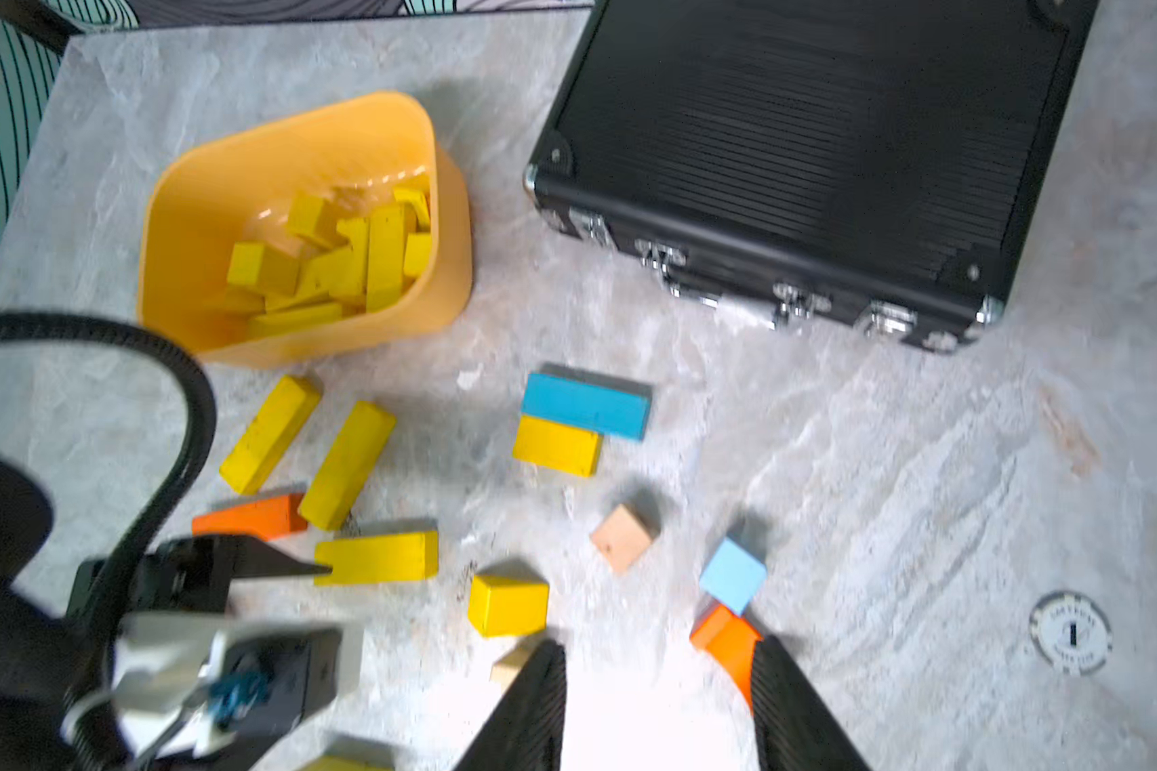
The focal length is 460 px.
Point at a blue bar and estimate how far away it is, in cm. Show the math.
Position in the image: (579, 404)
Endpoints: (525, 393), (646, 420)
Size in pixels = √((646 − 525)² + (420 − 393)²) = 124 px
Physical size ≈ 9.0 cm
Depth = focal length × physical size / size in pixels = 460 × 9.0 / 124 = 33.4 cm
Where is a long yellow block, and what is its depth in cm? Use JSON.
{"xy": [362, 435], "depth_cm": 34.3}
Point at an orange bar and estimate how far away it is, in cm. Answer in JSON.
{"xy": [268, 517], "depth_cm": 34.5}
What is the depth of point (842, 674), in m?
0.283
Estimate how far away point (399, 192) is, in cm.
35.9
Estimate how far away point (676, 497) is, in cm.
31.5
